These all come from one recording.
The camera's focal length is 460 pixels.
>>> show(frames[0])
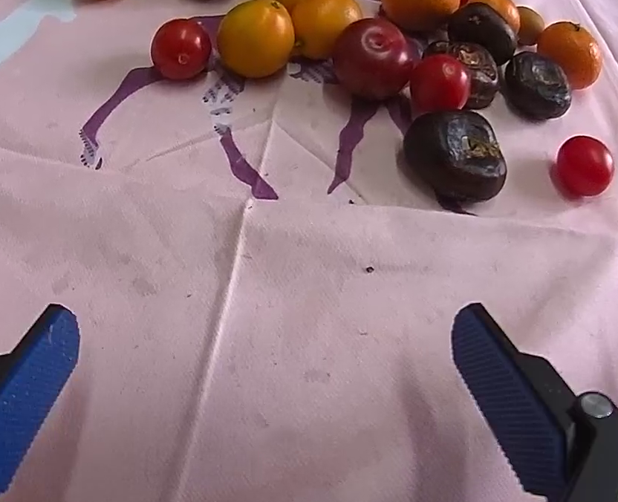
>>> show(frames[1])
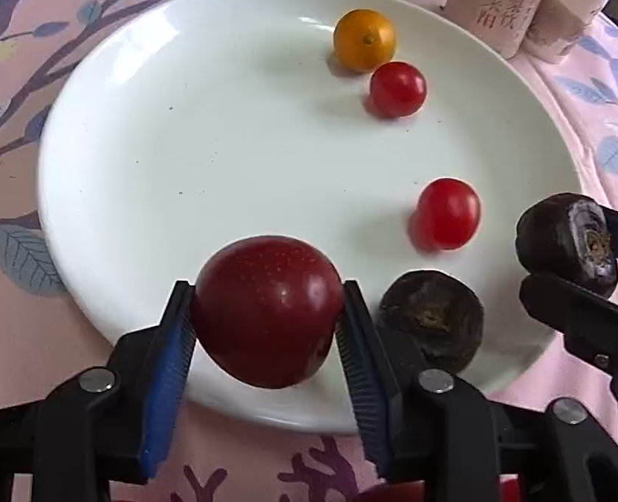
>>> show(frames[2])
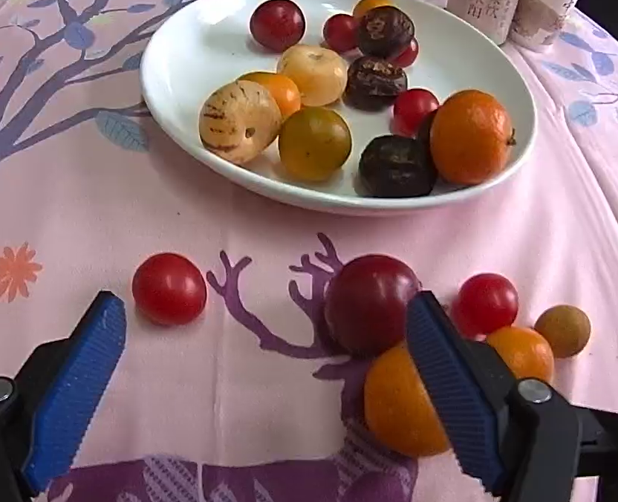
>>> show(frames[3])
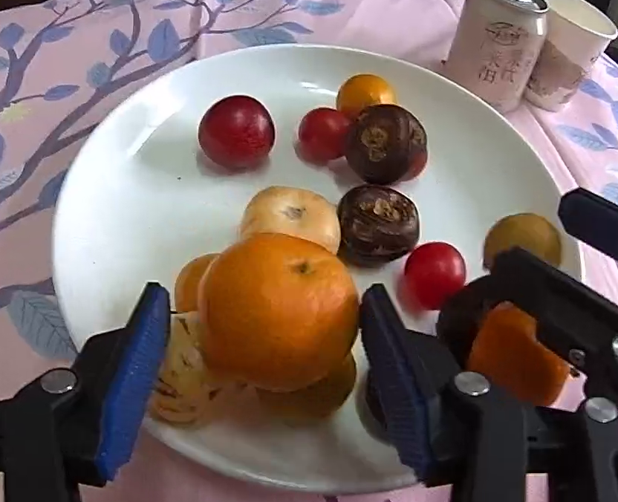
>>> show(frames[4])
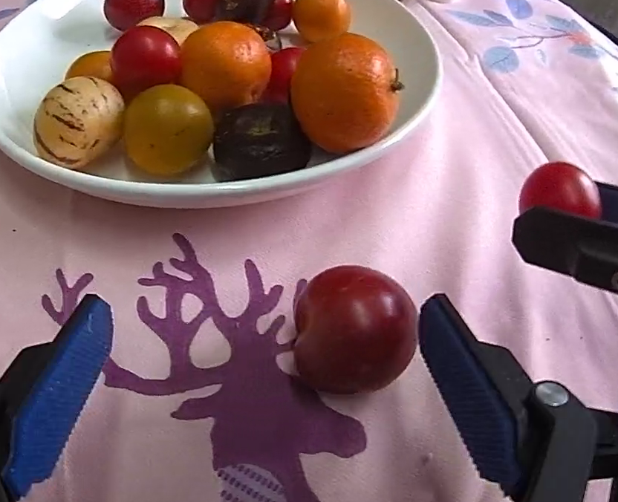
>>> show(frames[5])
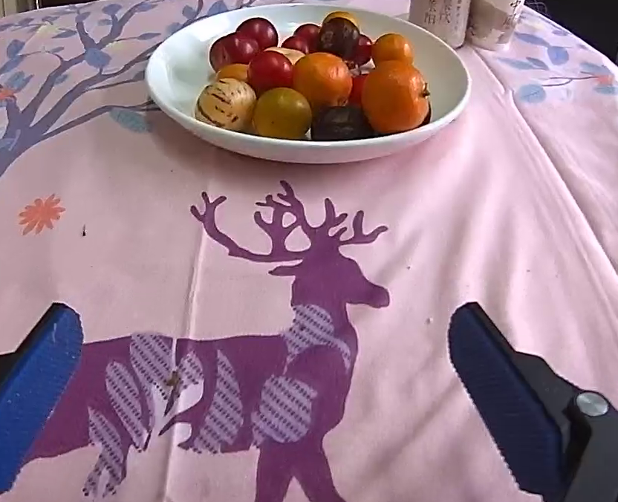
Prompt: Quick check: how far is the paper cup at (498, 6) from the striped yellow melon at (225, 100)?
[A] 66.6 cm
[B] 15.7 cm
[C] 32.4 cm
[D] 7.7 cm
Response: [C] 32.4 cm

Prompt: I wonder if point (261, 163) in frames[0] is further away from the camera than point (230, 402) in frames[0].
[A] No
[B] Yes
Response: [B] Yes

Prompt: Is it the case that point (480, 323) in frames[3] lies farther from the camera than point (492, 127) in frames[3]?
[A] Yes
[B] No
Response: [B] No

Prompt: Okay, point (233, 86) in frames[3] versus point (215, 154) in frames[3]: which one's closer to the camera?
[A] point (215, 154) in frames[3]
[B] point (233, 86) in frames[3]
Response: [A] point (215, 154) in frames[3]

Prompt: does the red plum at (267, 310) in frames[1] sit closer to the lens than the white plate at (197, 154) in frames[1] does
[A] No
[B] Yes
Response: [B] Yes

